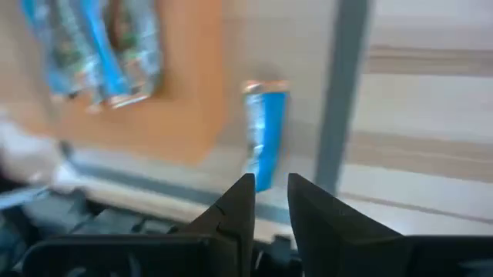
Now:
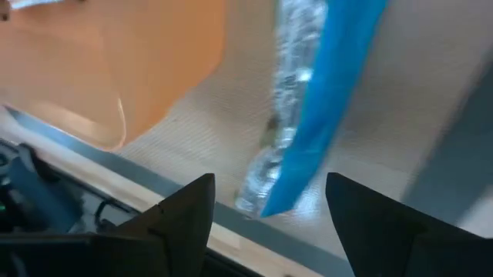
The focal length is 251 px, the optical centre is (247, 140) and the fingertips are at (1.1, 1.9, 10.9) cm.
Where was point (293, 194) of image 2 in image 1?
[267, 179]
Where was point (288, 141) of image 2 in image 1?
[260, 151]
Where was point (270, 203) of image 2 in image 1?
[256, 184]
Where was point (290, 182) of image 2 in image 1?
[264, 173]
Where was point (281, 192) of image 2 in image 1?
[262, 178]
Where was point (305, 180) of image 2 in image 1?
[271, 171]
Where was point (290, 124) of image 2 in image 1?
[260, 144]
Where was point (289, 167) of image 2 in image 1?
[262, 164]
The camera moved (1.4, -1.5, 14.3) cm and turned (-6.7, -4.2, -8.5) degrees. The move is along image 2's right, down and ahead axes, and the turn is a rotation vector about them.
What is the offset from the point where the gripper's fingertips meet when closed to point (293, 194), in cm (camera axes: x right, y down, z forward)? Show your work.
Same point in image 1: (267, 179)
Lens distortion: small
With the camera's turn undone = (267, 179) rotated by (6.7, 4.2, 8.5) degrees = (281, 153)
Parallax in y = 153 - 194 = -41 px
Pixels from centre = 153 - 140 = 13 px
Depth = (focal length × move down - pixels from centre × move ahead) / parallax = (251 × (-1.5) - 13 × 14.3) / (-41) = (-376.5 - 185.9) / (-41) = -562.4 / (-41) = 13.7 cm
Right of the camera = (x - centre x) × depth / focal length = (293 - 247) × 13.7 / 251 = 2.5 cm
Down from the camera = (y - centre y) × depth / focal length = (194 - 140) × 13.7 / 251 = 2.9 cm
From the fingertips = (right, down, depth) - fingertips = (2.5, 2.9, 13.7) - (1.1, 1.9, 10.9) = (1.4, 1.0, 2.8) cm
If I closed now, would that point be between the fingertips? no
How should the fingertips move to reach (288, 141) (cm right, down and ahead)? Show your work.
Same point in image 1: (260, 151)
Lens distortion: small, but the parallax is too slight for a reliable depth
Depth by eye ≈ 10.8 cm
Right of the camera = (x - centre x) × depth / focal length = (288 - 247) × 10.8 / 251 = 1.8 cm
Down from the camera = (y - centre y) × depth / focal length = (141 - 140) × 10.8 / 251 = 0.0 cm
From the fingertips = (right, down, depth) - fingertips = (1.8, 0.0, 10.8) - (1.1, 1.9, 10.9) = (0.7, -1.9, -0.1) cm
If I closed now, would that point be between the fingertips? maybe
